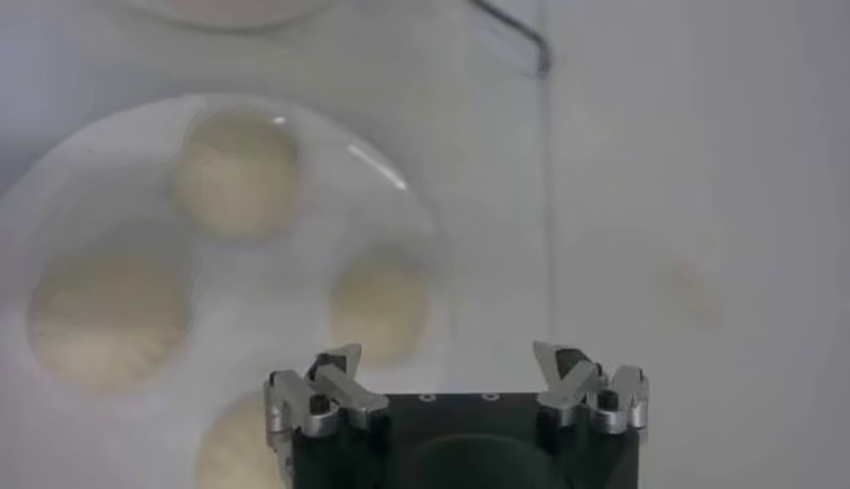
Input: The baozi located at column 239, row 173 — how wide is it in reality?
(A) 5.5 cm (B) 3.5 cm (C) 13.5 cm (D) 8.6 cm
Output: D
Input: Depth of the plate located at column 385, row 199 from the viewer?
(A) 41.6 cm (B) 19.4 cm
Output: A
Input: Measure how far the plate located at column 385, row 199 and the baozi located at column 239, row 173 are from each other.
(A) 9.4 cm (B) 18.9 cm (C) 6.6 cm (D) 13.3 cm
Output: D
